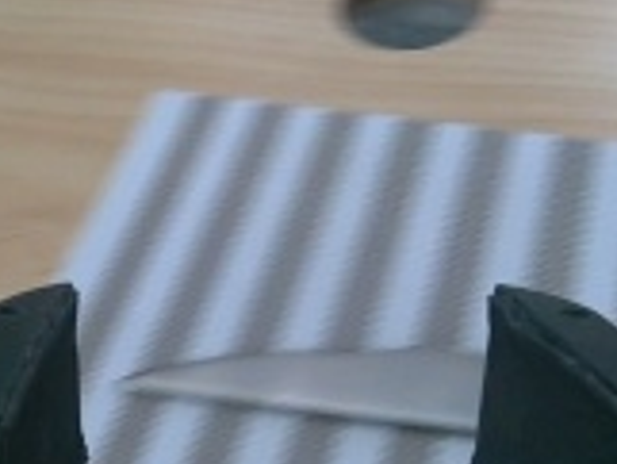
**what's the real distance the point at (x=492, y=74) to the knife blade at (x=319, y=381)
[centimeters]**
11.8 cm

**Which of the two, the point at (x=136, y=151) or the knife blade at (x=319, y=381), is further from the camera?**
the point at (x=136, y=151)

**How far is the point at (x=166, y=166) from the point at (x=139, y=136)? [centimeters]**
1.8 cm

**How far back from the lens is the point at (x=139, y=136)? [centimeters]**
27.2 cm

**Now determine: the point at (x=350, y=9) or the point at (x=166, y=166), which is farther from the camera?**
the point at (x=350, y=9)

**Tell me the distance from the camera to the point at (x=492, y=74). [centimeters]**
26.9 cm

**Please report the distance between the lens and the point at (x=228, y=166). [centimeters]**
25.9 cm

**Quick one: depth of the point at (x=40, y=170)? [centimeters]**
26.9 cm

